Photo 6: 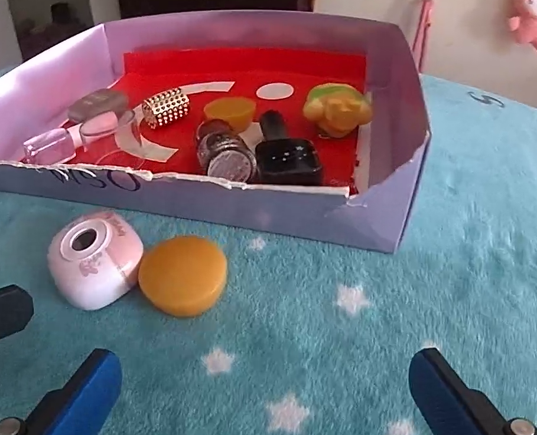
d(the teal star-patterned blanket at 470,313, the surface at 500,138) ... 0.200 metres
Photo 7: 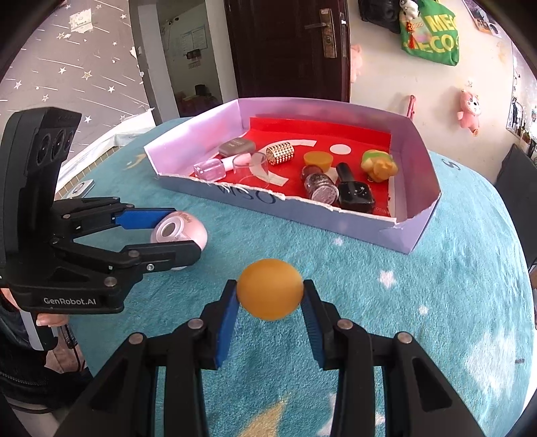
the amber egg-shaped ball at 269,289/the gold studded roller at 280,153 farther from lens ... The gold studded roller
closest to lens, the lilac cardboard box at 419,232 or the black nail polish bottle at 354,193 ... The lilac cardboard box
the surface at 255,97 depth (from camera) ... 1.108 metres
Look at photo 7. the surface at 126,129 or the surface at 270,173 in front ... The surface at 270,173
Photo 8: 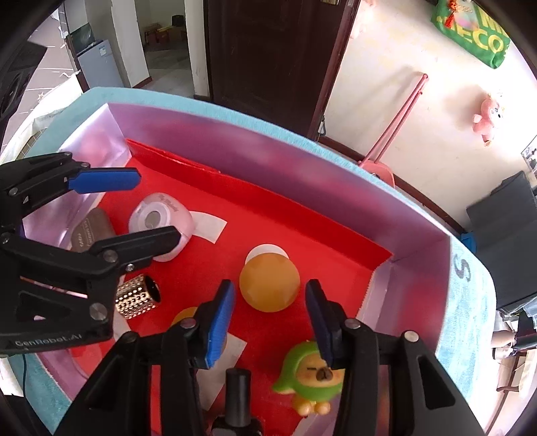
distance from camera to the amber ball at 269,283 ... 0.122 metres
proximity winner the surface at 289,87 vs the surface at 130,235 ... The surface at 130,235
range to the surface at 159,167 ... 0.160 metres
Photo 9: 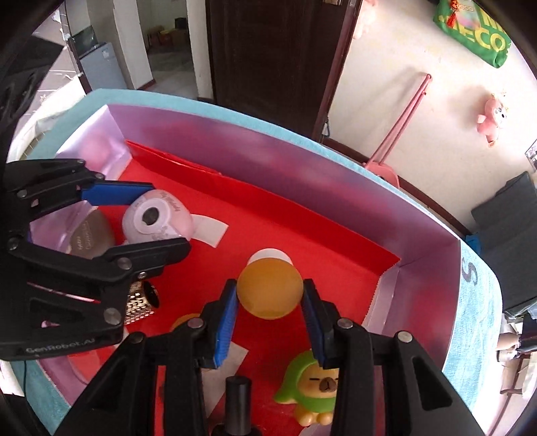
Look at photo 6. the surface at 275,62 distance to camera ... 0.318 metres
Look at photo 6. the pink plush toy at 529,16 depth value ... 0.774 metres
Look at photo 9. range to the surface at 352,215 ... 0.116 metres
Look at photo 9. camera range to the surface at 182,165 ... 0.138 metres
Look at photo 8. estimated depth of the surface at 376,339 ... 0.055 metres
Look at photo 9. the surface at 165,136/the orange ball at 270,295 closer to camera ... The orange ball at 270,295
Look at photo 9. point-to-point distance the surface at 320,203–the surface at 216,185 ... 0.074 metres
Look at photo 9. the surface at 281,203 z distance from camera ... 0.130 metres
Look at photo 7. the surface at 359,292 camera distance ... 0.136 metres
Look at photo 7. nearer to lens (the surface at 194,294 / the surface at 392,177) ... The surface at 194,294
